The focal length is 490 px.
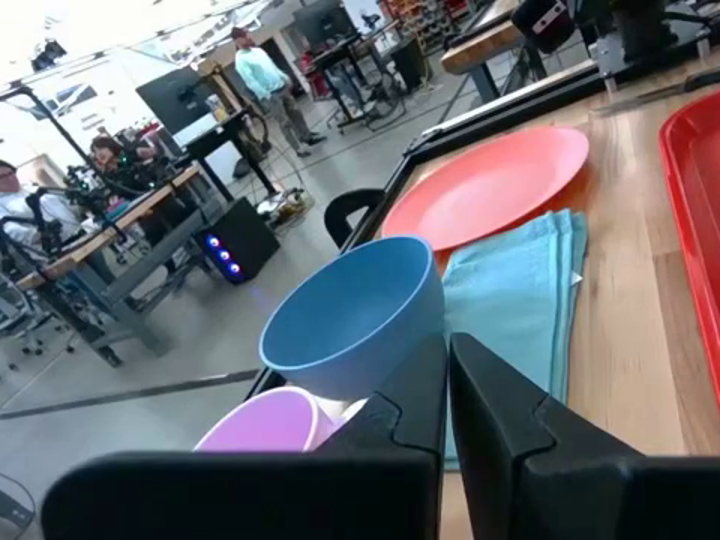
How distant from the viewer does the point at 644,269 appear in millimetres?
323

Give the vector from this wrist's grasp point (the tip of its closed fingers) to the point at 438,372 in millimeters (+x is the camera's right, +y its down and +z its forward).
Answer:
(-8, -2, -26)

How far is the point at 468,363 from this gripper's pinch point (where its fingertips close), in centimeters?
2.2

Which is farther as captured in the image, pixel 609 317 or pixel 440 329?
pixel 440 329

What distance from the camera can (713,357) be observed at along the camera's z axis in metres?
0.219

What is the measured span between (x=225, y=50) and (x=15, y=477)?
4.502m

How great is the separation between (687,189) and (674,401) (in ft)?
0.635

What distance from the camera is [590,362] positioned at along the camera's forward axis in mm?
287

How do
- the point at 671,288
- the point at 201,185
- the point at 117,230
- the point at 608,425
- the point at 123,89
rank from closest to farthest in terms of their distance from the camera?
1. the point at 608,425
2. the point at 671,288
3. the point at 117,230
4. the point at 201,185
5. the point at 123,89

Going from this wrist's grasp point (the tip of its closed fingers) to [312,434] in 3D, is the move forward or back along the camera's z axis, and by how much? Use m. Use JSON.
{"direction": "forward", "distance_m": 0.119}

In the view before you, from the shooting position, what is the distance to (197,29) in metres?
5.547

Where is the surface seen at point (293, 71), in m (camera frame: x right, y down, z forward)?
(-0.804, -2.442, 6.081)

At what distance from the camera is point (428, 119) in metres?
4.560

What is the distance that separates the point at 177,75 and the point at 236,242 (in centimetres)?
174.1

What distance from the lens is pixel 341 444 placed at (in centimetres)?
6.1

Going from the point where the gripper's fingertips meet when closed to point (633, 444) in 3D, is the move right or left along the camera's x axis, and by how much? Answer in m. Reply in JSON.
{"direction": "right", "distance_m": 0.116}

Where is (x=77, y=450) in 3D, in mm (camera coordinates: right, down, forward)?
(-1573, 1014, 2857)

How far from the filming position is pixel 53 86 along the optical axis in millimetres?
4559

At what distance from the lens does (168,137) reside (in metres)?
4.177

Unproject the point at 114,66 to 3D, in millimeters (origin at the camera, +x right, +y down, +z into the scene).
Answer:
(-2325, -1941, 4871)

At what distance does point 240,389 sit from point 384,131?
11.439 ft

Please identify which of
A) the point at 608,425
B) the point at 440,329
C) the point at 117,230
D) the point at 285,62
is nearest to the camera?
the point at 608,425

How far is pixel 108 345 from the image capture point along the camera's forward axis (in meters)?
3.818

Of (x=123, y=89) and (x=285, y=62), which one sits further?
(x=285, y=62)

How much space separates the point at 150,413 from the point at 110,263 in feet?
4.069

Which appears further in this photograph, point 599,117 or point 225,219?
point 225,219

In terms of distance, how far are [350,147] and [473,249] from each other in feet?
16.396
